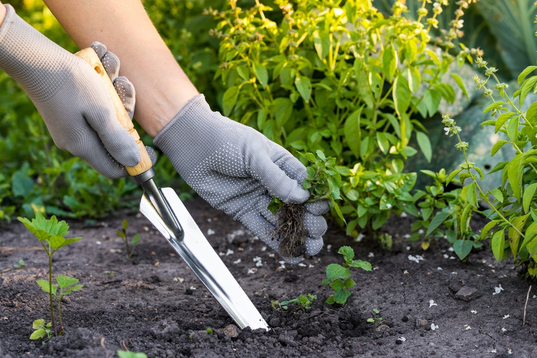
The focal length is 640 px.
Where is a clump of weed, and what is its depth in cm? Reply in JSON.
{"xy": [50, 246], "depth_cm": 52.8}
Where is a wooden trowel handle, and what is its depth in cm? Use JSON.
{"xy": [119, 110], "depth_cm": 60.3}
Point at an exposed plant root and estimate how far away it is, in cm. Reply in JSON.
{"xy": [290, 230], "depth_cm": 61.9}
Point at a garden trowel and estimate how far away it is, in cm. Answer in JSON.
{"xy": [180, 223], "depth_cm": 63.2}
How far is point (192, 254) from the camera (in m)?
0.618
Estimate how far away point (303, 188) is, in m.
0.605
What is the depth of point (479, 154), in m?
0.849
